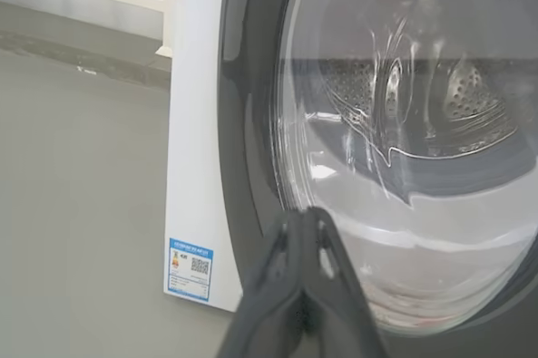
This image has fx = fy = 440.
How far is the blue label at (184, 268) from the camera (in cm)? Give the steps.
Physical size: about 7.5 cm
Endpoints: (166, 265), (212, 274)
Size in pixels = sqrt((212 - 166)^2 + (274 - 265)^2) = 47 px
Distance from the camera = focal length * physical size / size in pixels = 440 * 7.5 / 47 = 70.2 cm
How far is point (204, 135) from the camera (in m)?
0.552
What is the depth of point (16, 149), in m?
0.835
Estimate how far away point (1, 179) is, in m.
0.760
